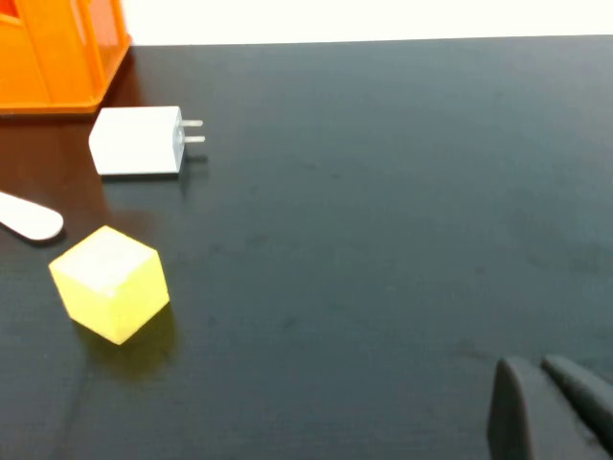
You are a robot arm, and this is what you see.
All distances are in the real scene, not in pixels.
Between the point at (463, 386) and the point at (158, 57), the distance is 0.41 m.
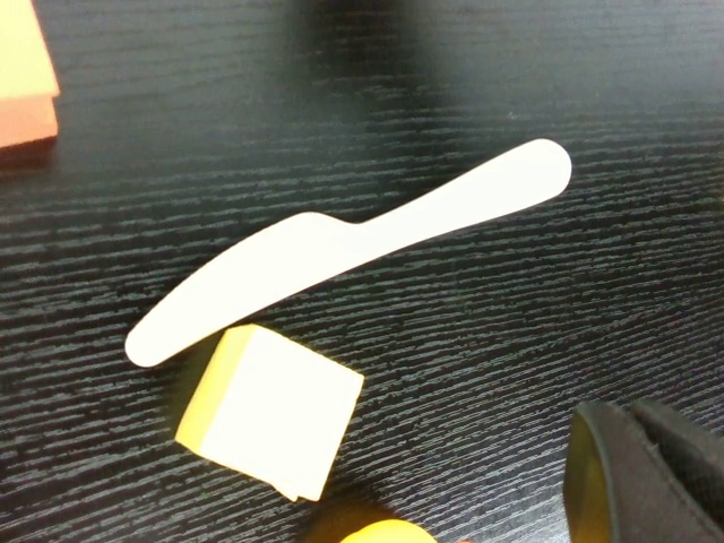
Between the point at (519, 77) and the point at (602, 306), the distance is 0.10 m.
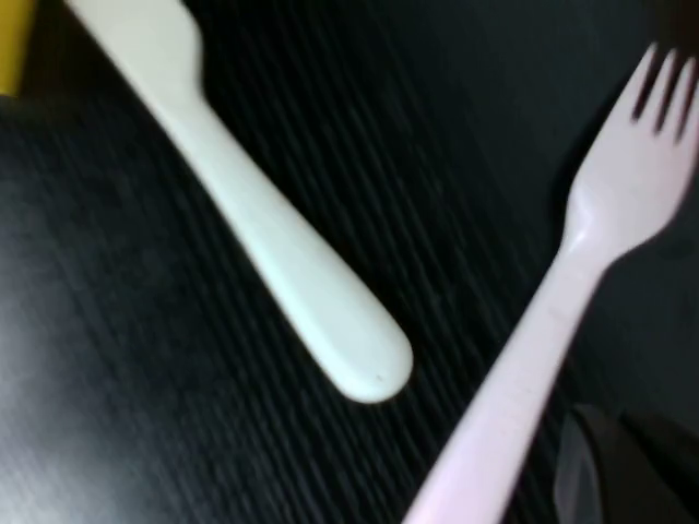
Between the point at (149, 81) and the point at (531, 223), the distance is 0.11 m.
